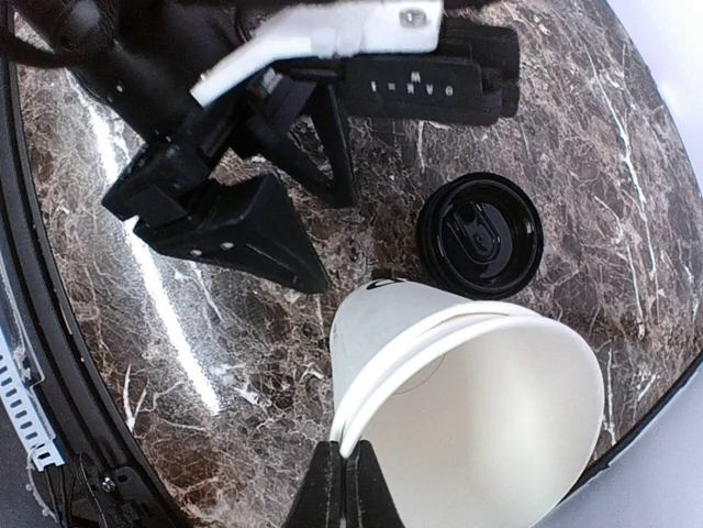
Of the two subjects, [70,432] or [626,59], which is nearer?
[70,432]

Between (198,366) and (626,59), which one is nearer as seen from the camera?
(198,366)

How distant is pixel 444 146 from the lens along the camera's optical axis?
29.6 centimetres

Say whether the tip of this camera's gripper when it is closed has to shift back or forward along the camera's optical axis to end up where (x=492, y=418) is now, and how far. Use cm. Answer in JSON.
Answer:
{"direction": "forward", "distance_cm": 4.3}

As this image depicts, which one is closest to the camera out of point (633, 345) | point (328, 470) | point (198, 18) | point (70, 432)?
point (328, 470)

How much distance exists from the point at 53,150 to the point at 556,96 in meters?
0.482

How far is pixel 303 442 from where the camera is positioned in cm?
27.3

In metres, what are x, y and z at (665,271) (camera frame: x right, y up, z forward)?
(0.376, -0.007, 0.325)

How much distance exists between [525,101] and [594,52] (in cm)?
15.6

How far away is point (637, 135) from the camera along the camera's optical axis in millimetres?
327

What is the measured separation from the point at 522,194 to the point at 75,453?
427mm

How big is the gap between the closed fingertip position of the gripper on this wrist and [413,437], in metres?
0.062

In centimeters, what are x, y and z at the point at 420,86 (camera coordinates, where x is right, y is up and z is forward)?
(2.1, 4.7, 9.0)

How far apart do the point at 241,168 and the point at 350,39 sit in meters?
0.208

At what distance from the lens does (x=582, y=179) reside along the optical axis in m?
0.313

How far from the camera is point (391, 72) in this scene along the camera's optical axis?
0.089m

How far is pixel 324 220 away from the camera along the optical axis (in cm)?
28.2

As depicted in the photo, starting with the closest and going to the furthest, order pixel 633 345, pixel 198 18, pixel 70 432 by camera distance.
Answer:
pixel 198 18
pixel 70 432
pixel 633 345

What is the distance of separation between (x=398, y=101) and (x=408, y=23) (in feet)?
0.073

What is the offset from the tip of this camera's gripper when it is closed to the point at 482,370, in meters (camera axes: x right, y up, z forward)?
(0.059, 0.008, 0.054)

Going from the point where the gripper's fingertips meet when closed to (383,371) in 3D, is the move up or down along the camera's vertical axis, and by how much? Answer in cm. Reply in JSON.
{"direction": "up", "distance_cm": 2.6}

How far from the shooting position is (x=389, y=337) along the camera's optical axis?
0.332 feet

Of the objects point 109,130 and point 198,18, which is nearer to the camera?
point 198,18

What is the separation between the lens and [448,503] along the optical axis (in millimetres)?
118

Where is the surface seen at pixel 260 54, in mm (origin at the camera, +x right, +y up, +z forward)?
(-23, 60, 95)

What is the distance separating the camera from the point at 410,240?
289 millimetres

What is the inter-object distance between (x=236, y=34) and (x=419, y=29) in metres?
0.070
